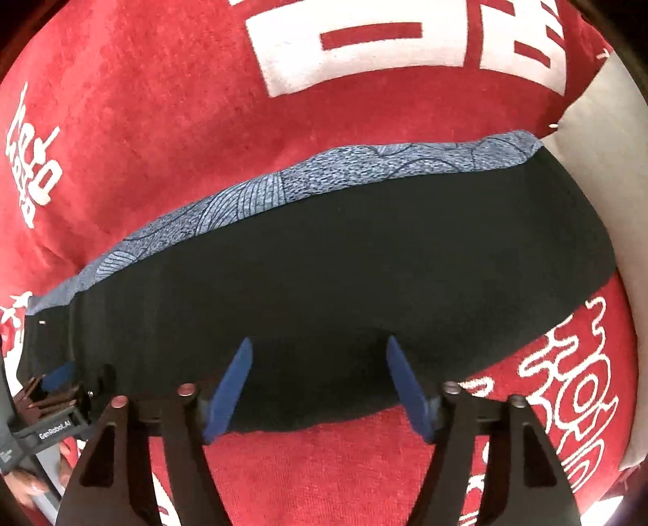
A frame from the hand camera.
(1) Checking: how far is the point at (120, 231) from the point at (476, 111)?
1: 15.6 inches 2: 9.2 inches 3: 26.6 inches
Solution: 1
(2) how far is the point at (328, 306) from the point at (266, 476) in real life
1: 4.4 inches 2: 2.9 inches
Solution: 1
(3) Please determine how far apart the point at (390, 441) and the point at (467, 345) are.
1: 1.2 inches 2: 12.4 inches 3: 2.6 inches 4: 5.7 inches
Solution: 3
